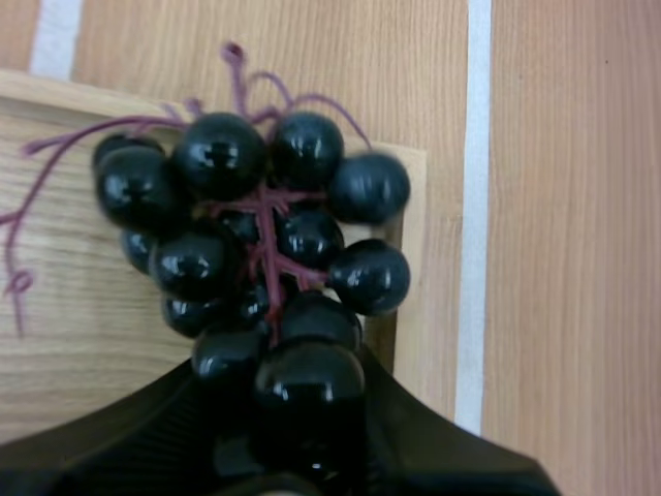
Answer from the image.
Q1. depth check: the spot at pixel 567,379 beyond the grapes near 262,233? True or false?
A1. True.

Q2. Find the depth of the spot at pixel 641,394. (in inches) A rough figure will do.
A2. Looks like 7 in.

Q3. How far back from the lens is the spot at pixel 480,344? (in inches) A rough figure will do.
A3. Roughly 6 in.

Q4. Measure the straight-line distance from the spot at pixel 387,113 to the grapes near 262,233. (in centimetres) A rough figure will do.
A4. roughly 9 cm

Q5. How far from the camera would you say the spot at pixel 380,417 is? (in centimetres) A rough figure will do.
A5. Around 7 cm.

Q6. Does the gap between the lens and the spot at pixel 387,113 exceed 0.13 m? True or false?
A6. True.

